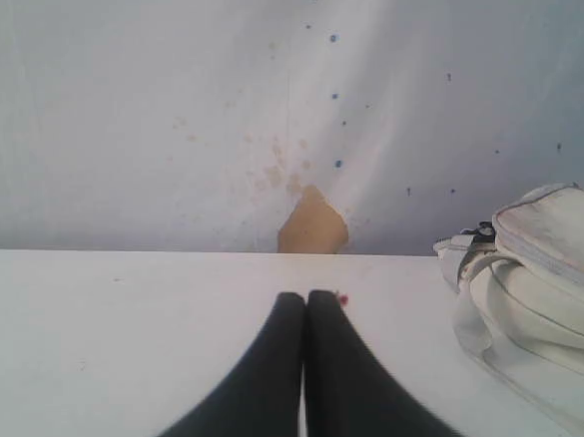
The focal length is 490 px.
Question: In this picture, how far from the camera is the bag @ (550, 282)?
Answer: 19.6 in or so.

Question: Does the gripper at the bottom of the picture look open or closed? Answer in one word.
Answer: Closed

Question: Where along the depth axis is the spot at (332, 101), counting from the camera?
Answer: It's roughly 28.4 in from the lens.

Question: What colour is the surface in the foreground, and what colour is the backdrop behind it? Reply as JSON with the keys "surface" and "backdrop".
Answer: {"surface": "white", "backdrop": "white with dark and brownish spots"}

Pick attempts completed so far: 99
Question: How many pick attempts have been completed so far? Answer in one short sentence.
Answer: So far, 99 pick attempts have been completed.

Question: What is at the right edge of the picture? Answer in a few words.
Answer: A white, bag-like item with a strap

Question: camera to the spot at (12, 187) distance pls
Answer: About 30.2 in.

